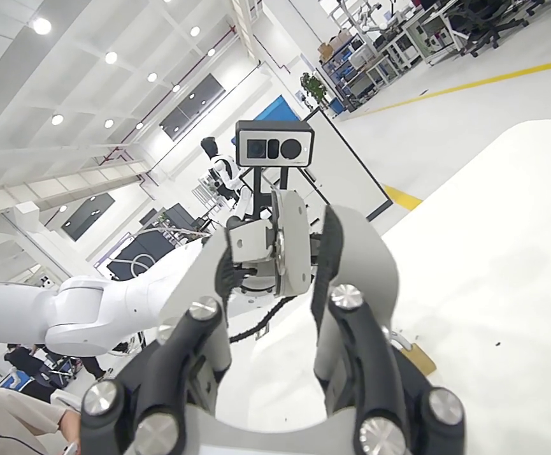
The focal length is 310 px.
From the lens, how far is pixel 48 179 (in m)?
5.44

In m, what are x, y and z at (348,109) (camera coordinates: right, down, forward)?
(1.534, -2.389, 6.302)

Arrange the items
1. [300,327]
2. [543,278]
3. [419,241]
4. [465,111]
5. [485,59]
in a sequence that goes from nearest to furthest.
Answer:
[543,278] → [419,241] → [300,327] → [465,111] → [485,59]

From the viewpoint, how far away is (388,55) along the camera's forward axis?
5750 millimetres

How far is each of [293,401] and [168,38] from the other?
622.7cm

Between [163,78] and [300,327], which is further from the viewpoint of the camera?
[163,78]

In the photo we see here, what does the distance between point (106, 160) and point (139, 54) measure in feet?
7.57

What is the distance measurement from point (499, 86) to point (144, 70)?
536.1 cm

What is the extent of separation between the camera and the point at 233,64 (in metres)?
6.14

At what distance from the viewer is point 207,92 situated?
6.16m

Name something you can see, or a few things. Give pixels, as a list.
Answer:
- lock [416, 357]

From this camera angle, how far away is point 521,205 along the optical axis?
1.153 feet

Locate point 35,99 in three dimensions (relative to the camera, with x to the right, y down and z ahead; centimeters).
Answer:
(-345.9, -186.3, 408.3)

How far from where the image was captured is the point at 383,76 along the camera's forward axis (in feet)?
19.38

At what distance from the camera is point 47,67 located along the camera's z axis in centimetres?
380.8

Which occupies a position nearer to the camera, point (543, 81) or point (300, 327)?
point (300, 327)

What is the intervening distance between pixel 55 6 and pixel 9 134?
2.12 metres

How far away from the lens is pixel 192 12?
5096 mm
